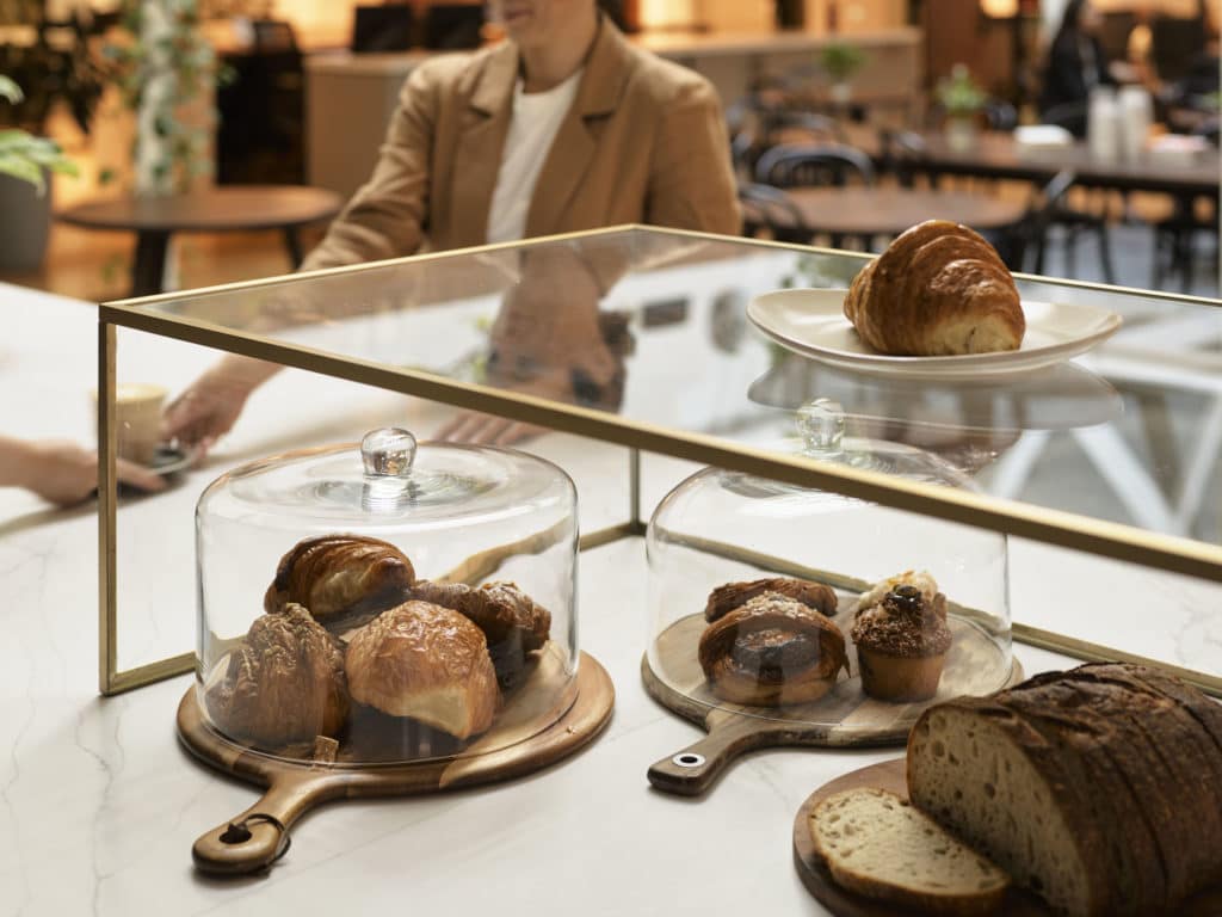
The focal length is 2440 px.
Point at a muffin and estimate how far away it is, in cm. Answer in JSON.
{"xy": [901, 646], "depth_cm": 177.1}
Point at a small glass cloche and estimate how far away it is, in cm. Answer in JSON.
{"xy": [387, 602], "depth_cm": 176.5}
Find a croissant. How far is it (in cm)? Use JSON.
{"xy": [936, 296], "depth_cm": 157.5}
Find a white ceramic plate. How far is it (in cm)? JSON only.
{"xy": [850, 352], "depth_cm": 159.3}
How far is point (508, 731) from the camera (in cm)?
176.9
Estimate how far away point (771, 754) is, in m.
1.772
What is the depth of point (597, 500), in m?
2.339
